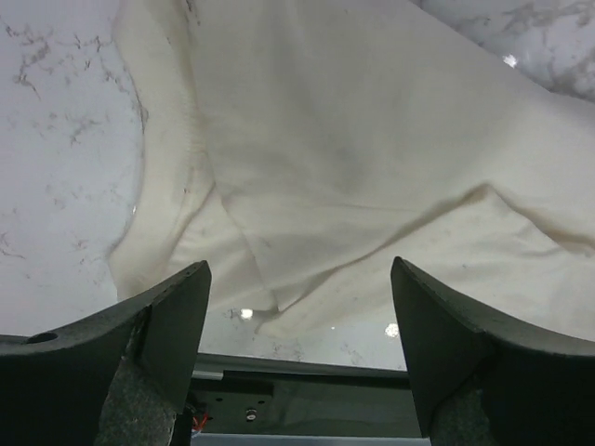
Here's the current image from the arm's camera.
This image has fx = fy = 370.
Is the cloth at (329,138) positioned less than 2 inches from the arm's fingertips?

No.

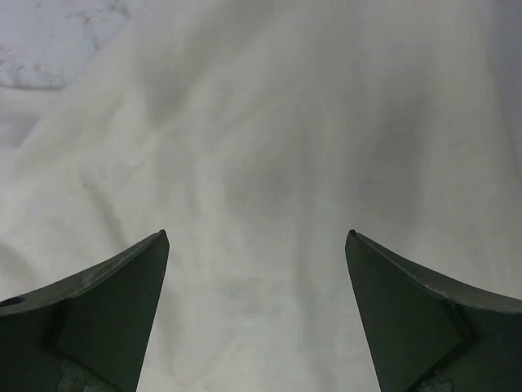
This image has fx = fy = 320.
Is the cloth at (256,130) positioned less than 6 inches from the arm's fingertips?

Yes.

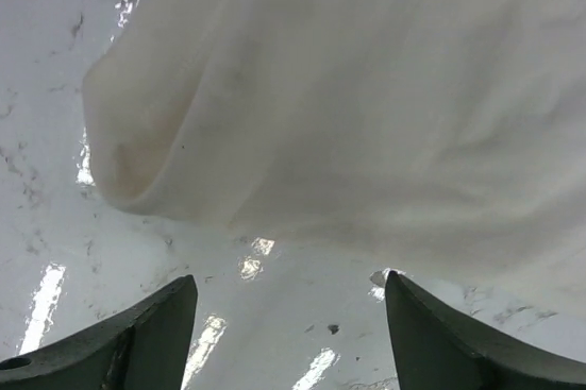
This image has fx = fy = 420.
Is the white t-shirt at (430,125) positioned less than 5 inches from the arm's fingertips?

Yes.

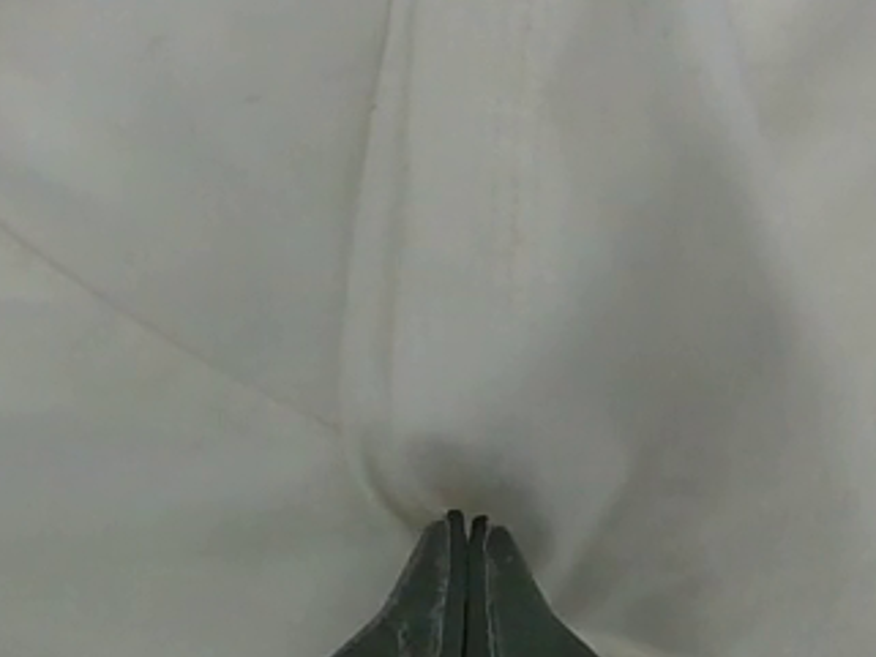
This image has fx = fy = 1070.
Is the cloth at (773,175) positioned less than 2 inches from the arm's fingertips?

No.

